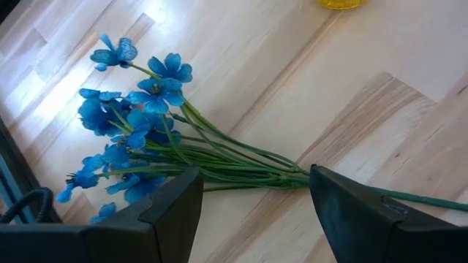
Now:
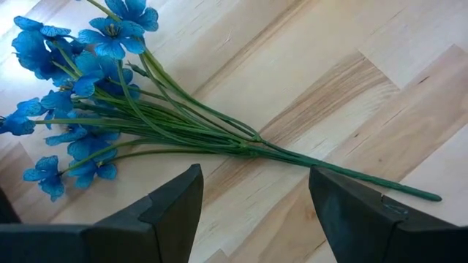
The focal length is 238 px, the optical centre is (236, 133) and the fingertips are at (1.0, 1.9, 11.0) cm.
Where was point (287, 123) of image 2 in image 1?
[323, 149]
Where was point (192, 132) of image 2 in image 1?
[234, 170]
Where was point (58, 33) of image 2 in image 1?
[112, 97]
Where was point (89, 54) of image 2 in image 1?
[138, 110]
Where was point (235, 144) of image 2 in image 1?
[275, 176]
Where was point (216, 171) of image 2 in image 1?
[259, 204]
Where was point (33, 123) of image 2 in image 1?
[97, 177]
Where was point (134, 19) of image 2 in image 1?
[173, 75]
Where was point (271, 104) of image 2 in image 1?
[306, 133]
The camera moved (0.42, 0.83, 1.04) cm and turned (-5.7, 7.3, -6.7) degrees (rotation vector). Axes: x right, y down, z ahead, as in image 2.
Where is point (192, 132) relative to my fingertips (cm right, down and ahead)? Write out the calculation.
In image 1: (234, 170)
Lens distortion: small
Corrected for the turn = (234, 170) rotated by (5.7, -7.3, 6.7) degrees = (201, 144)
Parallax in y = 144 - 132 = 12 px
Pixels from centre = 144 - 133 = 11 px
Depth = (focal length · move down - pixels from centre · move ahead) / parallax = (238 · 0.83 - 11 · 1.04) / 12 = (197.54 - 11.44) / 12 = 186.1 / 12 = 15.5 cm
Right of the camera = (x - centre x) · depth / focal length = (192 - 236) · 15.5 / 238 = -2.9 cm
Down from the camera = (y - centre y) · depth / focal length = (132 - 133) · 15.5 / 238 = -0.1 cm
Offset = (right, down, depth) - fingertips = (-2.9, -0.1, 15.5) - (1.0, 1.9, 11.0) = (-3.9, -2.0, 4.5) cm
Would closing now pinch that exact spot? no
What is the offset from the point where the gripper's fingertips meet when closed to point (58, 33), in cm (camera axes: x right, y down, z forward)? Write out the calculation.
In image 1: (112, 97)
Lens distortion: small
Corrected for the turn = (112, 97) rotated by (5.7, -7.3, 6.7) degrees = (74, 51)
Parallax in y = 51 - 33 = 18 px
Pixels from centre = 51 - 133 = -82 px
Depth = (focal length · move down - pixels from centre · move ahead) / parallax = (238 · 0.83 - (-82) · 1.04) / 18 = (197.54 - (-85.28)) / 18 = 282.82 / 18 = 15.7 cm
Right of the camera ≈ -11.9 cm
Down from the camera ≈ -6.7 cm
Offset = (right, down, depth) - fingertips = (-11.9, -6.7, 15.7) - (1.0, 1.9, 11.0) = (-12.9, -8.6, 4.7) cm
Would closing now pinch that exact spot? no
